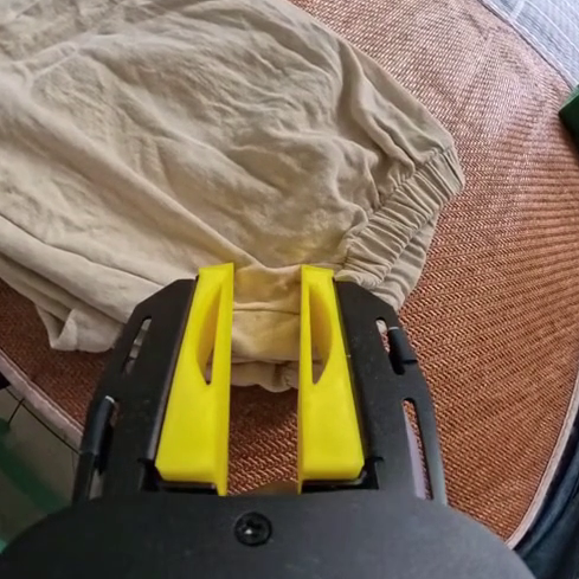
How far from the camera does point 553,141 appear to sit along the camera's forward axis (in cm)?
27.6

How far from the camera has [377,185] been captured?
18.7cm

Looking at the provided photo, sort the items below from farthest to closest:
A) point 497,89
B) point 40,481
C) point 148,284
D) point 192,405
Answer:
point 40,481
point 497,89
point 148,284
point 192,405

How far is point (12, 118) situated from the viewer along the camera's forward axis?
13.9cm

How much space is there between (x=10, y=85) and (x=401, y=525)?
0.900 feet

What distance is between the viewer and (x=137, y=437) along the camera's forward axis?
6.3 centimetres

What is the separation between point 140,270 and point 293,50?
167 mm

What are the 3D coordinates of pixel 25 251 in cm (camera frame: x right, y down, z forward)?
(-13.2, -1.8, 13.4)

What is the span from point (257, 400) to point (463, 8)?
0.481 m

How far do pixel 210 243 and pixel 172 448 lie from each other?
0.389 feet

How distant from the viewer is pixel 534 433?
0.217m

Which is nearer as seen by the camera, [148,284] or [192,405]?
[192,405]

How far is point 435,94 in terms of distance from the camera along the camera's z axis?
0.245 meters

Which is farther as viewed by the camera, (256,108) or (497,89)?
(497,89)

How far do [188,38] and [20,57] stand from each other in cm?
12.4

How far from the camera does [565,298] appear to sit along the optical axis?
0.245m

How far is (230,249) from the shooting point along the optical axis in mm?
166

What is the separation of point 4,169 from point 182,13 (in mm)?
155

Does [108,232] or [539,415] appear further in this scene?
[539,415]

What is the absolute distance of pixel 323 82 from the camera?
7.28 inches

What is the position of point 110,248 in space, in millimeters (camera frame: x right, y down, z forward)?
(-90, -20, 151)

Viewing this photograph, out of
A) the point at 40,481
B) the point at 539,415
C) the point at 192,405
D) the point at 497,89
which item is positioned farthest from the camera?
the point at 40,481

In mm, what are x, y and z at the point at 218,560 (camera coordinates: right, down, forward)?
(-11, 42, 41)
